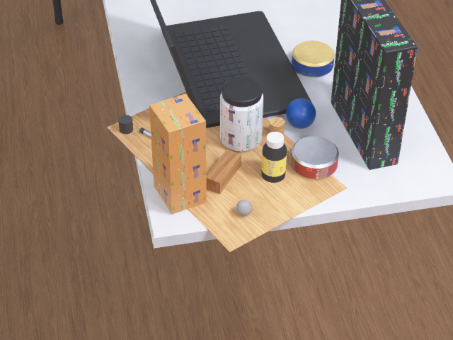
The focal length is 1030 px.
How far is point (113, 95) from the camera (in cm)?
343.7
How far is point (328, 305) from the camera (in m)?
2.793
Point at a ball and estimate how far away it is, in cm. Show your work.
Location: (301, 113)
Edge pixels: (286, 113), (316, 113)
Size in the image = 316 - 286 = 30 px
Actual size: about 5.5 cm
Depth = focal length * actual size / size in the image = 1030 * 5.5 / 30 = 188.8 cm
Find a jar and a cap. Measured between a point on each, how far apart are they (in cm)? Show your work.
Jar: at (241, 114), depth: about 181.9 cm
Cap: at (125, 124), depth: about 190.3 cm
Difference across the image: about 21.5 cm
Depth difference = 190.3 - 181.9 = 8.4 cm
Total distance = sqrt(difference across the image^2 + depth difference^2) = sqrt(21.5^2 + 8.4^2) = 23.1 cm
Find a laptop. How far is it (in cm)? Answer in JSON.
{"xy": [231, 57], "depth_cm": 207.4}
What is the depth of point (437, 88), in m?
3.477
